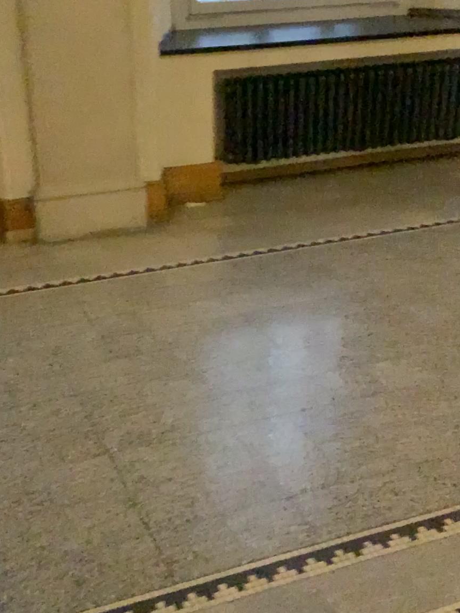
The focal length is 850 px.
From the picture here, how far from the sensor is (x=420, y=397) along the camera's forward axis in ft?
9.50

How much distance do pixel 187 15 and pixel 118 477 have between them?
3259 millimetres

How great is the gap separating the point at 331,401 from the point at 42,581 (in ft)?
3.88

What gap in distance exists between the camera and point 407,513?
2.31 m

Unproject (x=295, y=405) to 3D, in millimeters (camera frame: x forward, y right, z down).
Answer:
(2844, 216, 326)

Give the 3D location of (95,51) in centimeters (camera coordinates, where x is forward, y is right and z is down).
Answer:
(419, -68, -128)

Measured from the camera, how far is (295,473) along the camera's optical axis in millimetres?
2496

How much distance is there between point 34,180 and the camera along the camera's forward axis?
4.32m

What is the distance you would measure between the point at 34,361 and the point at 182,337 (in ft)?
1.91

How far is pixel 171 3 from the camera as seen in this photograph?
473 centimetres

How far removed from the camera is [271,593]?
6.71ft

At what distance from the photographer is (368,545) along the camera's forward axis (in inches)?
86.8

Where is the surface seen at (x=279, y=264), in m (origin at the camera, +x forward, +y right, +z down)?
(4.05, 0.23, -0.20)

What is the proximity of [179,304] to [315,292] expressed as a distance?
60 centimetres

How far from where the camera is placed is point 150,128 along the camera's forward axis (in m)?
4.71

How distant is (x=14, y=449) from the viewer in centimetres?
260
